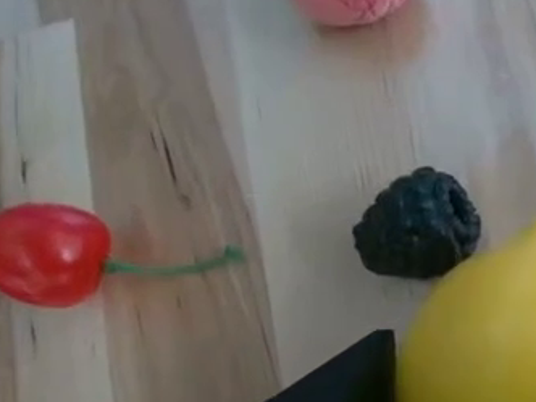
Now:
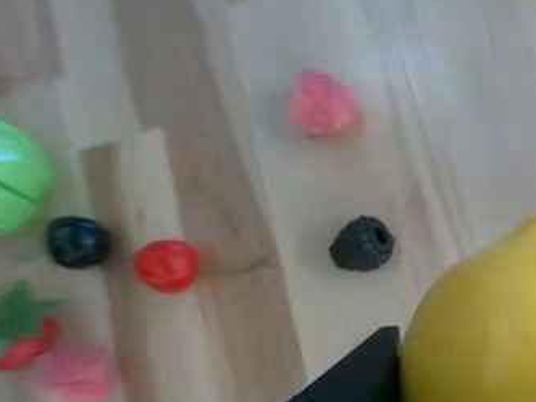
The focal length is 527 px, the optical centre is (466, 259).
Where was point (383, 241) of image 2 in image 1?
[463, 215]
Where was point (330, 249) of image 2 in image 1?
[355, 230]
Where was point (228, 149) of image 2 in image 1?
[183, 54]
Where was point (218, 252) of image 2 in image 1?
[152, 233]
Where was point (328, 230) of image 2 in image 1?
[354, 193]
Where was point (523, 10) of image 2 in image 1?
out of view
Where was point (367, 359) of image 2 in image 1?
on the gripper
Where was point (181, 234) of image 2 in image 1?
[90, 201]
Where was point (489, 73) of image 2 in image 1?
out of view
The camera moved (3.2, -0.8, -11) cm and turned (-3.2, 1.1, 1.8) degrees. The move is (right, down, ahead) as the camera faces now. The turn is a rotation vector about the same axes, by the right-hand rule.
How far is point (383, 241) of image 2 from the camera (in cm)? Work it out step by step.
In image 1: (463, 215)
Lens distortion: small
Corrected for the turn = (463, 215) rotated by (3.2, -1.1, -1.8) degrees = (451, 185)
Disparity in x = 451 − 383 = 68 px
Pixels from centre = 451 − 466 = -15 px
Depth = (focal length × move right − pixels from centre × move ahead) ÷ disparity = (527 × 3.2 − (-15) × (-11)) ÷ 68 = (1686.4 − 165) ÷ 68 = 1521.4 ÷ 68 = 22.4 cm
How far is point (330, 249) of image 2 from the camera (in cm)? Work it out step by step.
In image 1: (355, 230)
Lens distortion: small
Corrected for the turn = (355, 230) rotated by (3.2, -1.1, -1.8) degrees = (343, 204)
Disparity in y = 204 − 249 = -45 px
Pixels from centre = 204 − 259 = -55 px
Depth = (focal length × move down − pixels from centre × move ahead) ÷ disparity = (527 × (-0.8) − (-55) × (-11)) ÷ (-45) = (-421.6 − 605) ÷ (-45) = -1026.6 ÷ (-45) = 22.8 cm
